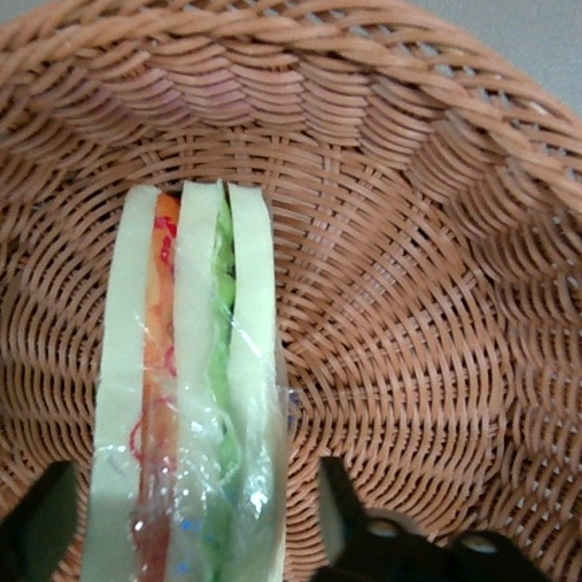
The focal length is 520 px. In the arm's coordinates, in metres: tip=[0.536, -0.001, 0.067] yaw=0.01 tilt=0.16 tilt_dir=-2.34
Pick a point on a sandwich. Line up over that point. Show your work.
Sandwich: at (187, 419)
Going straight down, the gripper lands at: (229, 469)
Gap right in the image ≈ -0.008 m
Gap up in the image ≈ 0.028 m
Image right, in the arm's axes = (cos(yaw), sin(yaw)) = (cos(0.01), sin(0.01)) = (1.000, 0.010)
Image up, in the arm's axes = (-sin(yaw), cos(yaw)) = (-0.010, 1.000)
Move = gap right · image right + gap up · image up = -0.008 · (1.000, 0.010) + 0.028 · (-0.010, 1.000) = (-0.008, 0.028) m
New position = tip + move = (0.536, -0.001) + (-0.008, 0.028) = (0.528, 0.027) m
Distance to move = √((-0.008)² + 0.028²) = 0.029 m
Lined up already (within 0.02 m)? 0.029 ≥ 0.02, so no
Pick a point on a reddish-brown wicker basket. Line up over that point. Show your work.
Reddish-brown wicker basket: at (480, 282)
Going straight down, the gripper lands at: (229, 469)
Gap right in the image ≈ 0.085 m
Gap up in the image ≈ 0.050 m
Image right, in the arm's axes = (cos(yaw), sin(yaw)) = (cos(0.01), sin(0.01)) = (1.000, 0.010)
Image up, in the arm's axes = (-sin(yaw), cos(yaw)) = (-0.010, 1.000)
Move = gap right · image right + gap up · image up = 0.085 · (1.000, 0.010) + 0.050 · (-0.010, 1.000) = (0.085, 0.051) m
New position = tip + move = (0.536, -0.001) + (0.085, 0.051) = (0.621, 0.050) m
Distance to move = √(0.085² + 0.051²) = 0.099 m
Lined up already (within 0.02 m)? 0.099 ≥ 0.02, so no
